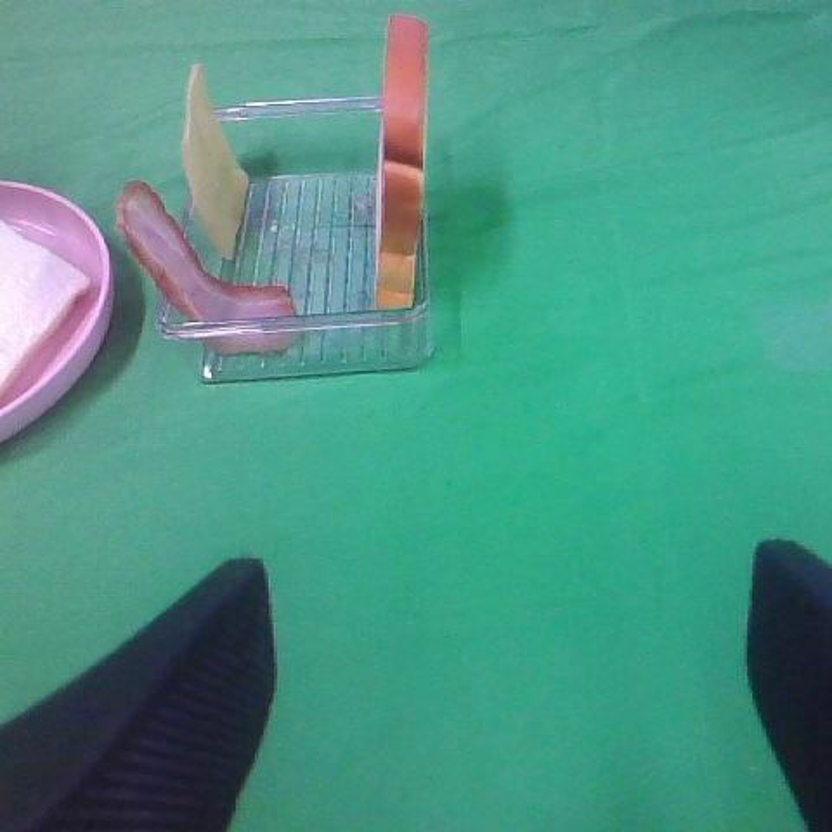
The along-axis distance from the fingertips to the cheese at (11,290) works out to 359 mm.
The along-axis distance from the fingertips to the bacon strip at (149,229) works out to 322 mm.
Measured against the claw, the cheese at (11,290) lies left.
To line up with the bacon strip at (149,229), the gripper must shift left.
